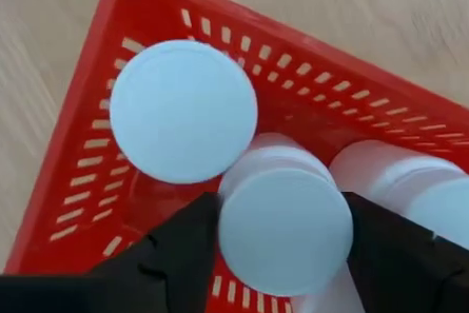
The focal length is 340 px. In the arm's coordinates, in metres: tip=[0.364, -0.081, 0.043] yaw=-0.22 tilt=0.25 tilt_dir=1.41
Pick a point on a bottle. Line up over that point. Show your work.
Bottle: at (285, 232)
Spot straight below the gripper: (276, 204)
Error right in the image ≈ 0.000 m
Error up in the image ≈ 0.001 m
Image right, in the arm's axes = (cos(yaw), sin(yaw)) = (cos(-0.22), sin(-0.22)) = (0.976, -0.218)
Image up, in the arm's axes = (-sin(yaw), cos(yaw)) = (0.218, 0.976)
Move = error right · image right + error up · image up = 0.000 · (0.976, -0.218) + 0.001 · (0.218, 0.976) = (0.000, 0.001) m
New position = tip + move = (0.364, -0.081) + (0.000, 0.001) = (0.364, -0.080) m
Distance to move = √(0.000² + 0.001²) = 0.001 m
Lined up already (within 0.02 m)? 0.001 < 0.02, so yes
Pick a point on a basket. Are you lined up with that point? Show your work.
Basket: at (106, 168)
Spot straight below the gripper: (276, 204)
Error right in the image ≈ -0.061 m
Error up in the image ≈ 0.009 m
Image right, in the arm's axes = (cos(yaw), sin(yaw)) = (cos(-0.22), sin(-0.22)) = (0.976, -0.218)
Image up, in the arm's axes = (-sin(yaw), cos(yaw)) = (0.218, 0.976)
Move = error right · image right + error up · image up = -0.061 · (0.976, -0.218) + 0.009 · (0.218, 0.976) = (-0.058, 0.022) m
New position = tip + move = (0.364, -0.081) + (-0.058, 0.022) = (0.306, -0.059) m
Distance to move = √((-0.058)² + 0.022²) = 0.062 m
Lined up (within 0.02 m)? 0.062 ≥ 0.02, so no
